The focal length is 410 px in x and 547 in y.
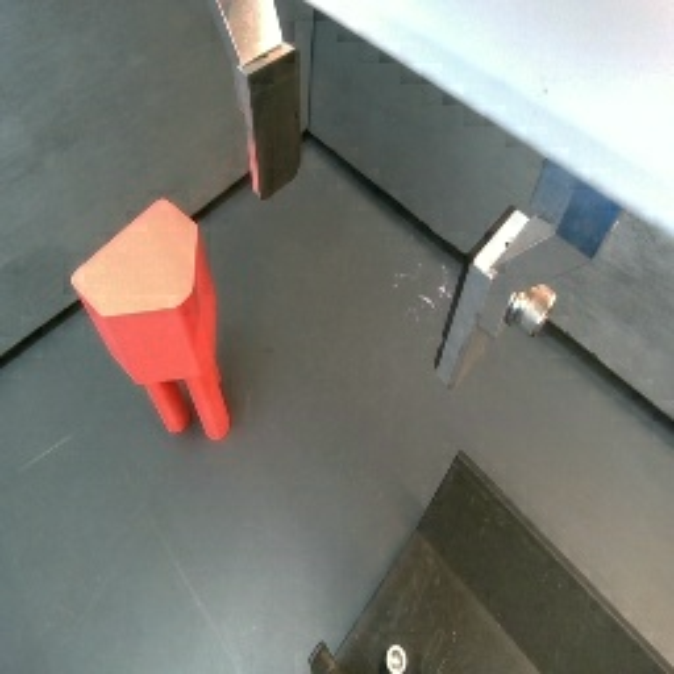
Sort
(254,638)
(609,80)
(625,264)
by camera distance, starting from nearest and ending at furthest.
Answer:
(609,80) → (254,638) → (625,264)

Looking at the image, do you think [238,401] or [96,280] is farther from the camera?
[238,401]

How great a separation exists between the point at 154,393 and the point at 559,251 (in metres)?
0.206

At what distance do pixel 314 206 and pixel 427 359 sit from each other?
143 mm

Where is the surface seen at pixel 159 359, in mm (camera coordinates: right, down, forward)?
(-79, 7, 191)

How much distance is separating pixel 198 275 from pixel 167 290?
17mm

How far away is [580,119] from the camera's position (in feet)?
0.214

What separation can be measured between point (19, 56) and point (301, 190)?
20.7cm

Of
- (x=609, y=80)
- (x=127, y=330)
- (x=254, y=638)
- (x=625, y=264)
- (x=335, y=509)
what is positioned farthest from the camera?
(x=625, y=264)

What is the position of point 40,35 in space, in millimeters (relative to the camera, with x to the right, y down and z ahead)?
(-196, -155, 278)

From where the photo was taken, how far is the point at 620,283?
0.861ft

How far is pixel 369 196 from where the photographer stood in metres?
0.359

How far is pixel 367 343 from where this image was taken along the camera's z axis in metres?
0.287

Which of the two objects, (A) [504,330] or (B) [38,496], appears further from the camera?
(A) [504,330]

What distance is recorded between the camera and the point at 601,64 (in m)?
0.061

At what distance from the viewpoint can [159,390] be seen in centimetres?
22.8

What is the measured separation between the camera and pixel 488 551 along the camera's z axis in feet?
0.663

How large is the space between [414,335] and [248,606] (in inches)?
6.54

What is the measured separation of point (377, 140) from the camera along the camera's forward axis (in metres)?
0.346

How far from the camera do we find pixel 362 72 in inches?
13.38

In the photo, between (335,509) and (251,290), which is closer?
(335,509)

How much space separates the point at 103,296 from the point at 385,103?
250mm

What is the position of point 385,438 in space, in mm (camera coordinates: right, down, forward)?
(35, 45, 255)
